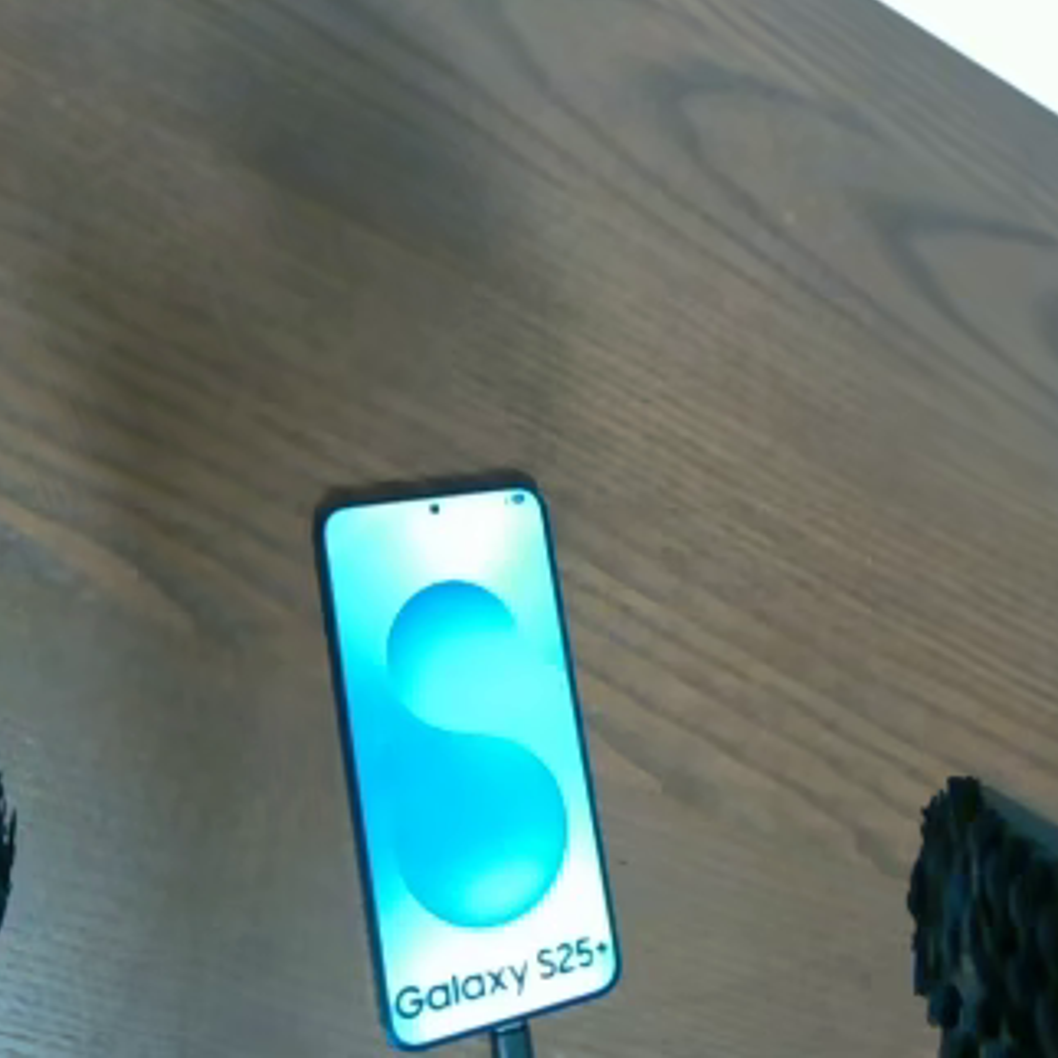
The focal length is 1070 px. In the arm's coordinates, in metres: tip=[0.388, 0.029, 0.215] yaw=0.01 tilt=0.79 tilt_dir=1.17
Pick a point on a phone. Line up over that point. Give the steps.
Phone: at (440, 587)
Where the gripper would land: (155, 771)
Gap right in the image ~ 0.079 m
Gap up in the image ~ 0.054 m
Image right, in the arm's axes = (cos(yaw), sin(yaw)) = (cos(0.01), sin(0.01)) = (1.000, 0.010)
Image up, in the arm's axes = (-sin(yaw), cos(yaw)) = (-0.010, 1.000)
Move = gap right * image right + gap up * image up = 0.079 * (1.000, 0.010) + 0.054 * (-0.010, 1.000) = (0.078, 0.055) m
Goal = tip + move = (0.388, 0.029) + (0.078, 0.055) = (0.466, 0.084) m
Length of the move = sqrt(0.078**2 + 0.055**2) = 0.095 m
Lined up before moving (within 0.02 m)? 0.095 >= 0.02, so no
